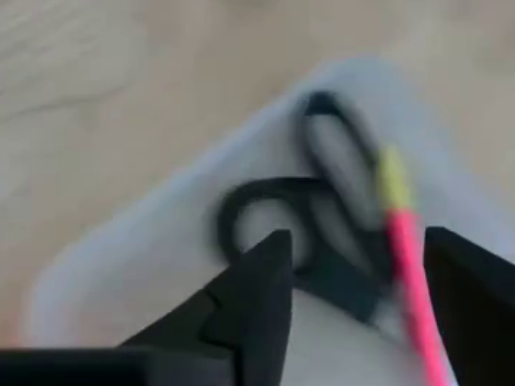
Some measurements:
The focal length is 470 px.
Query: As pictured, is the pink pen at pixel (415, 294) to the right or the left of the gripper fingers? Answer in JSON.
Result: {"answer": "right"}
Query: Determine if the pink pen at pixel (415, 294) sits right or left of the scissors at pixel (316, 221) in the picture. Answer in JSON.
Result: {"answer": "right"}
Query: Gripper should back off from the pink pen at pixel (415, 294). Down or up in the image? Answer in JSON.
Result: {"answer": "up"}
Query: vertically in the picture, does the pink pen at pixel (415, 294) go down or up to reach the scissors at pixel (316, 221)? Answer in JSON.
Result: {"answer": "up"}
